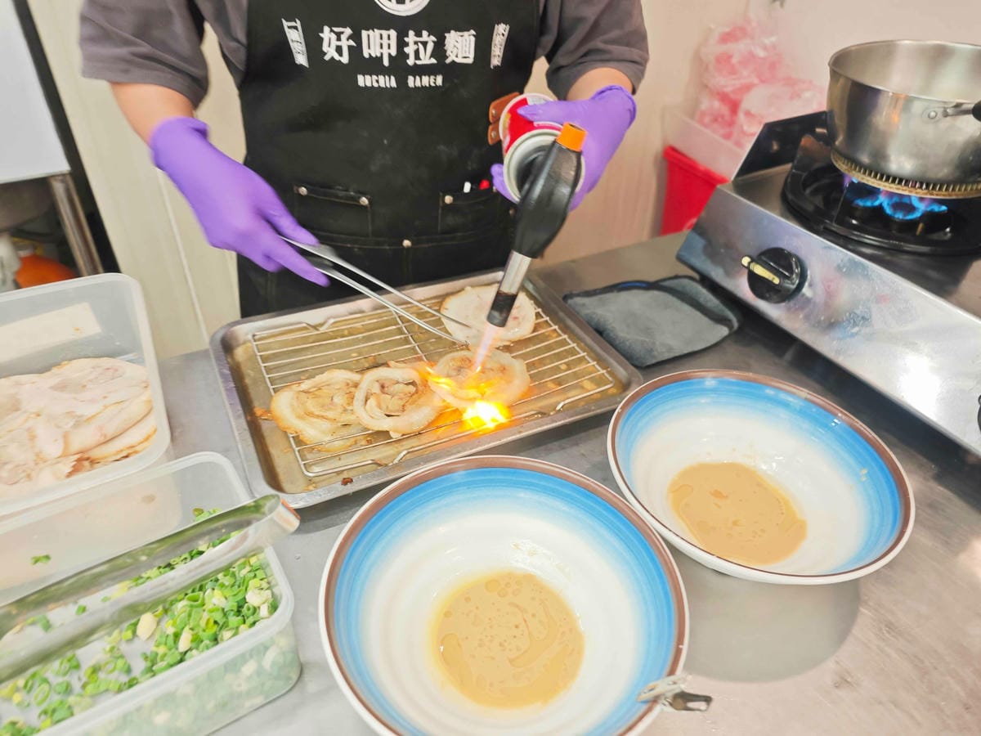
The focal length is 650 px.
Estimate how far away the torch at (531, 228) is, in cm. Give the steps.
Opposite edges: (574, 126), (498, 328)
Real size ~ 18.0 cm
Apparent size = sqrt((574 - 498)**2 + (328 - 126)**2) = 216 px
Distance from the camera = focal length * real size / apparent size = 650 * 18.0 / 216 = 54.2 cm
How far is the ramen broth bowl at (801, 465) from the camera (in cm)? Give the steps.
Opposite edges: (607, 448), (915, 509)
Real size ~ 25.4 cm
Apparent size = sqrt((915 - 607)**2 + (509 - 448)**2) = 314 px
Distance from the camera = focal length * real size / apparent size = 650 * 25.4 / 314 = 52.6 cm
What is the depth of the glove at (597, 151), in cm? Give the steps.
Opposite edges: (495, 188), (630, 93)
Real size ~ 15.7 cm
Apparent size = sqrt((630 - 495)**2 + (188 - 93)**2) = 165 px
Distance from the camera = focal length * real size / apparent size = 650 * 15.7 / 165 = 61.8 cm
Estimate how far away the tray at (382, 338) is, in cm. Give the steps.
Opposite edges: (249, 481), (627, 362)
Real size ~ 38.2 cm
Apparent size = sqrt((627 - 249)**2 + (481 - 362)**2) = 396 px
Distance from the camera = focal length * real size / apparent size = 650 * 38.2 / 396 = 62.7 cm
